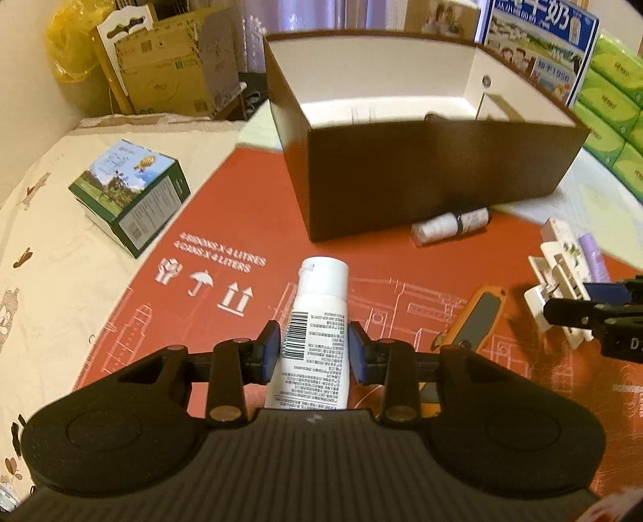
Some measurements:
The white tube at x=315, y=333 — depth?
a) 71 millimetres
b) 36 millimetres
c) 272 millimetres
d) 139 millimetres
d
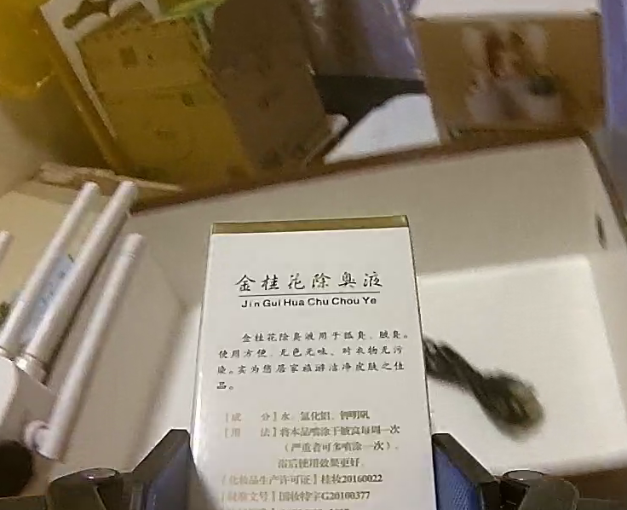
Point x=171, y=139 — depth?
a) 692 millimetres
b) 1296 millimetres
b
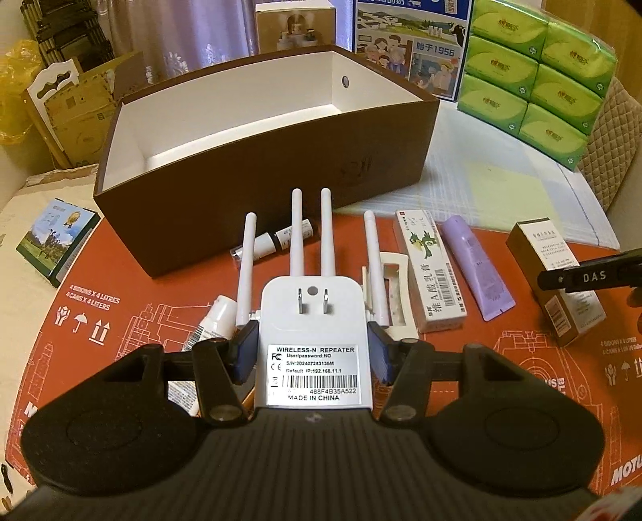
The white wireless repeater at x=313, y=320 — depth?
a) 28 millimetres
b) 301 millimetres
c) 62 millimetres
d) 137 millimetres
d
